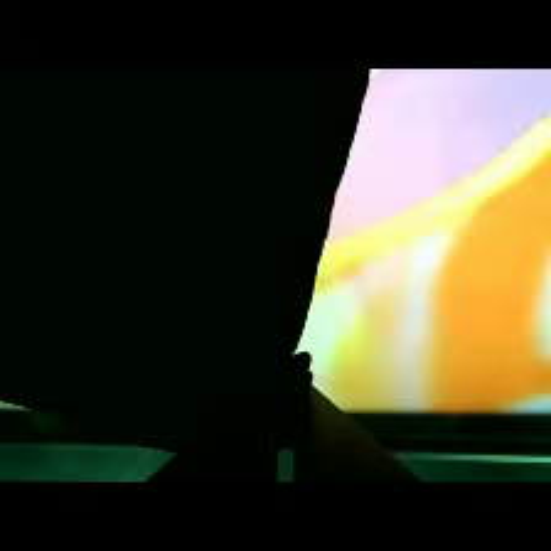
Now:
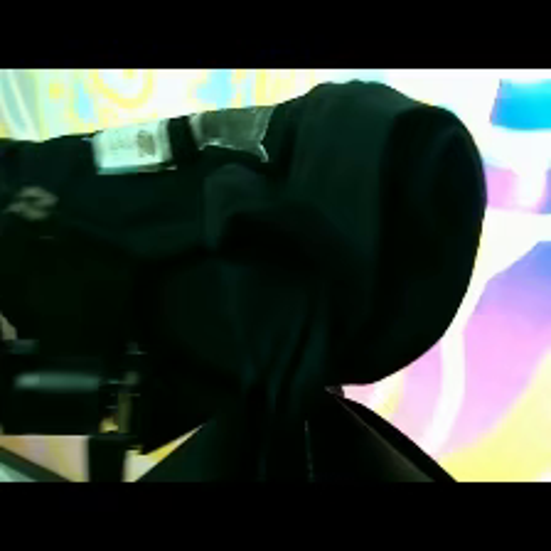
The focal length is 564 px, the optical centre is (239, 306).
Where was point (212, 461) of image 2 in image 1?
on the gripper
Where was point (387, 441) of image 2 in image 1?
on the gripper
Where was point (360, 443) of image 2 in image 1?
on the gripper
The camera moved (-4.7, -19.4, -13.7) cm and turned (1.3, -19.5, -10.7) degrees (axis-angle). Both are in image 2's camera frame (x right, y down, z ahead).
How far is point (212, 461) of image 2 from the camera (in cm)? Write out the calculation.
Same point in image 1: it moves with the camera, so can't triangulate
Depth ≈ 10.9 cm
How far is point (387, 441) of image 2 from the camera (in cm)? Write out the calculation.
Same point in image 1: it moves with the camera, so can't triangulate
Depth ≈ 12.1 cm
